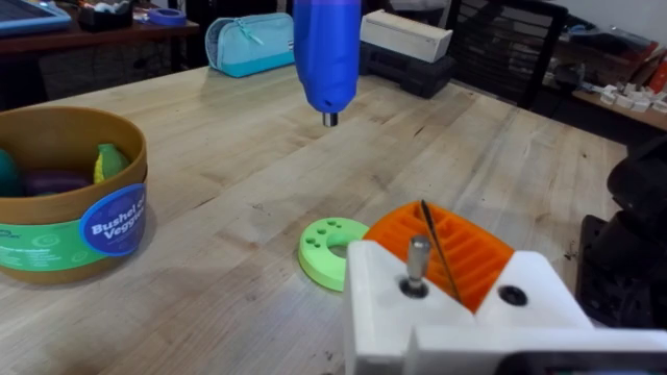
more distant: the screw at pixel x=417, y=264 or the wooden table at pixel x=229, y=178 - The wooden table.
the point at x=616, y=183-the point at x=482, y=318 closer to camera - The point at x=482, y=318.
the point at x=246, y=100 camera range - 24 in.
range to the point at x=541, y=274 - 5 in.
